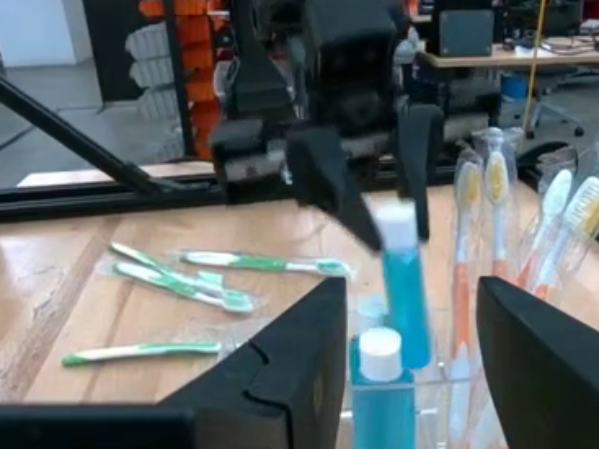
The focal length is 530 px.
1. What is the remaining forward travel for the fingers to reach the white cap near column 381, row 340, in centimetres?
14.1
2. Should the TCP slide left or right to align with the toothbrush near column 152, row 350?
left
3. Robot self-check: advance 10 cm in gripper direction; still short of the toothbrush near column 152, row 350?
yes
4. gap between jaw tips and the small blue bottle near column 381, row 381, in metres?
0.184
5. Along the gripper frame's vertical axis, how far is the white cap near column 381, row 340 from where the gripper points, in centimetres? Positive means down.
10.9
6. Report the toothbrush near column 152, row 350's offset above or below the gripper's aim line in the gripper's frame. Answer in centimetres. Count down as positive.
19.8
